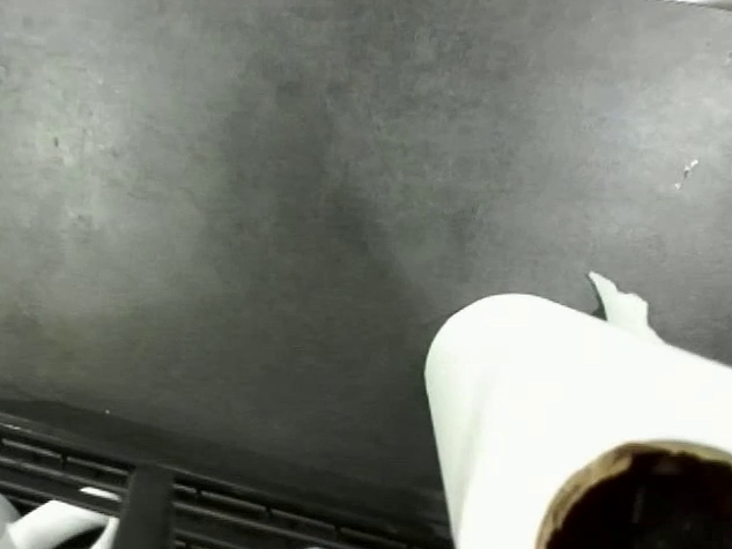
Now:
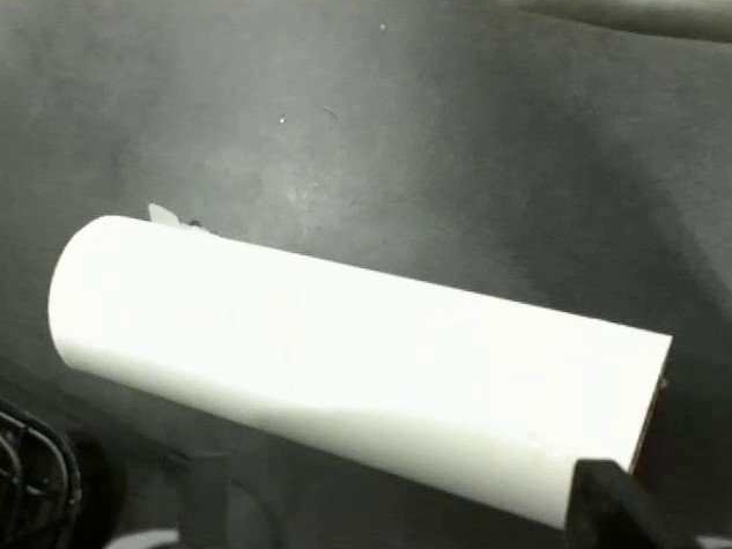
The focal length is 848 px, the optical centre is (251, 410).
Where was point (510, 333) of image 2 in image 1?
out of view
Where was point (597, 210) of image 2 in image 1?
out of view
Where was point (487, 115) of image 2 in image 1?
out of view
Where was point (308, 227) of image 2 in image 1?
[729, 287]
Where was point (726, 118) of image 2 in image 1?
out of view
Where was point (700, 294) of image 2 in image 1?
out of view
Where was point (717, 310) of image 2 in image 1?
out of view
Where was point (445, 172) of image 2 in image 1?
out of view
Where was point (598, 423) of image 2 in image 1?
out of view
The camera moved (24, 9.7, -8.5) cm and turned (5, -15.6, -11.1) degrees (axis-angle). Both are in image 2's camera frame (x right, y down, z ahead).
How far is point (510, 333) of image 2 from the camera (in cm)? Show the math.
Same point in image 1: out of view, so can't triangulate
Depth by eye ≈ 25.0 cm
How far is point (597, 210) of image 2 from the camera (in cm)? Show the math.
Same point in image 1: out of view, so can't triangulate
Depth by eye ≈ 29.7 cm
